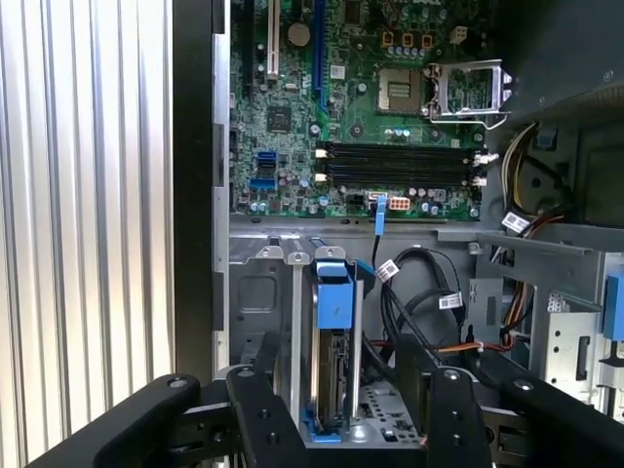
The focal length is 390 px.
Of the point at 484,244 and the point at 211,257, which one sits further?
the point at 484,244

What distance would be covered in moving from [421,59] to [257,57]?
5.95 inches

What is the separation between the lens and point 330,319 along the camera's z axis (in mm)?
224

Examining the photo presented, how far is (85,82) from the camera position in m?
0.347

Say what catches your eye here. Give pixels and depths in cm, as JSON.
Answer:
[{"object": "disk", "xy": [331, 374], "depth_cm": 23.3}, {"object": "grey metal drive cage", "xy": [255, 293], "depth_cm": 37.7}, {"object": "green motherboard", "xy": [370, 117], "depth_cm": 35.7}]

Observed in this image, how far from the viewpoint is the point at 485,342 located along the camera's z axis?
0.345 metres

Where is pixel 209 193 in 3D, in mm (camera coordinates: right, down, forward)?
(-52, -23, 195)

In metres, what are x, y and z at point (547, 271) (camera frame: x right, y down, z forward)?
(0.175, 0.025, 0.285)

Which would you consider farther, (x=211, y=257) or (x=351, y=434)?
(x=351, y=434)

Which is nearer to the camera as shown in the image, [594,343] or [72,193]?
[594,343]

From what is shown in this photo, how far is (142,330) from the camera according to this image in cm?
37.3

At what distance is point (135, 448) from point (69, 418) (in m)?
0.373

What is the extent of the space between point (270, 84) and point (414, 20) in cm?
14.6

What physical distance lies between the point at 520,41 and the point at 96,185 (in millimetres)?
402

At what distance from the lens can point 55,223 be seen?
356 mm

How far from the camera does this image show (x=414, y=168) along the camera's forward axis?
14.17 inches

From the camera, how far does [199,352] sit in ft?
0.667

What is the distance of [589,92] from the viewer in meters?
0.261
